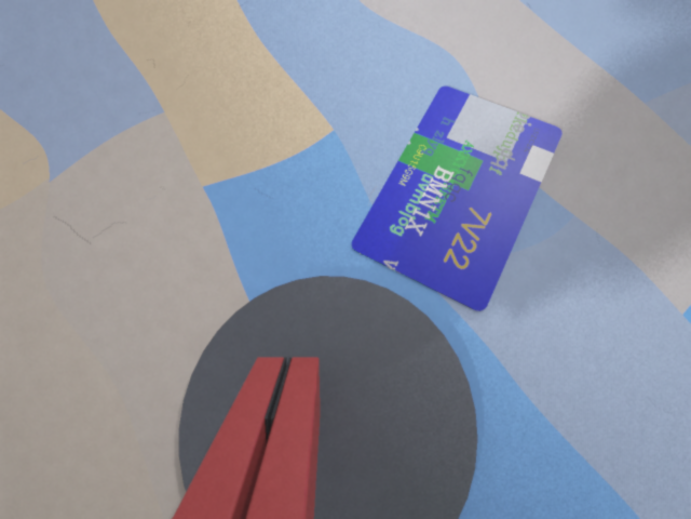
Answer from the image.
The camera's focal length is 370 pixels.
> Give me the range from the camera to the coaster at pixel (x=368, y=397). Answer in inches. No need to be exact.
It's roughly 5 in from the lens.
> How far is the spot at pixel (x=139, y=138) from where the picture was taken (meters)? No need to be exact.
Somewhere near 0.16 m.
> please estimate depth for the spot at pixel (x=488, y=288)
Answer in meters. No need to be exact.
Around 0.13 m.
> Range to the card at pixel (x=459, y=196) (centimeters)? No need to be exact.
Somewhere near 14 cm.
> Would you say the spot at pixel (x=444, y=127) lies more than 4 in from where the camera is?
Yes
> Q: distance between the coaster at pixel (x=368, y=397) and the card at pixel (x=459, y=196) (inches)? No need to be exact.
3 in or so.
